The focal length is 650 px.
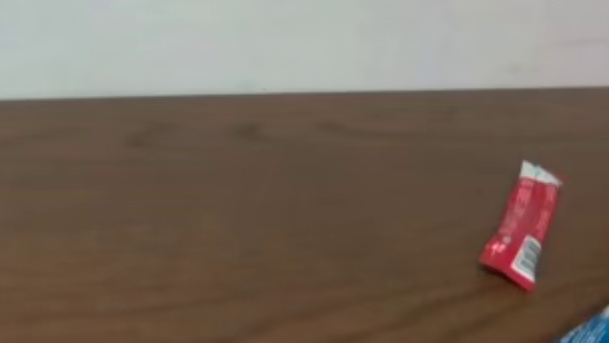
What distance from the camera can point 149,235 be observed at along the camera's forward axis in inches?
16.42

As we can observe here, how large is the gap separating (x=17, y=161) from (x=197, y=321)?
0.232 metres

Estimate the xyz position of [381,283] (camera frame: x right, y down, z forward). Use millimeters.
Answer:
(44, 67, 397)

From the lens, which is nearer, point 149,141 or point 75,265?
point 75,265

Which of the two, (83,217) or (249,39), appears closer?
(83,217)

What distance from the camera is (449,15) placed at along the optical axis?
63.3 centimetres

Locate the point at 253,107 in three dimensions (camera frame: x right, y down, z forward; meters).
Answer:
(-0.050, -0.060, 0.611)

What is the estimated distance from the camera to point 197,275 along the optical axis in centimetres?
38.6

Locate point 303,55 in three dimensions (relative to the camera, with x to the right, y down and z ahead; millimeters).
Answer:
(-3, -109, 620)

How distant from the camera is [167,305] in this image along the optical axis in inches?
14.18

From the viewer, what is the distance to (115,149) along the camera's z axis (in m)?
0.517

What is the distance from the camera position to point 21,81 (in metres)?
0.570

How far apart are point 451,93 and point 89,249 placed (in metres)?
0.411

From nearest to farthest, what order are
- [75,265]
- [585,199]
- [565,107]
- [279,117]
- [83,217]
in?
[75,265] → [83,217] → [585,199] → [279,117] → [565,107]

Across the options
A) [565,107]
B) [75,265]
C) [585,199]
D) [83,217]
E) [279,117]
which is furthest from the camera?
[565,107]

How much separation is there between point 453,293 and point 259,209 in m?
0.141

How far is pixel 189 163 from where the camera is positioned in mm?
507

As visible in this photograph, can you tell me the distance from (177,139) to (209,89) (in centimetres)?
9.1

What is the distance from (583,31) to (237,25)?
0.338 m

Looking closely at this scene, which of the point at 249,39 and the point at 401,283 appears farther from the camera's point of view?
the point at 249,39

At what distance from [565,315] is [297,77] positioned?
1.093 ft

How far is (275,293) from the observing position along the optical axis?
379 mm

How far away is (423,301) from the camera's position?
1.265 feet
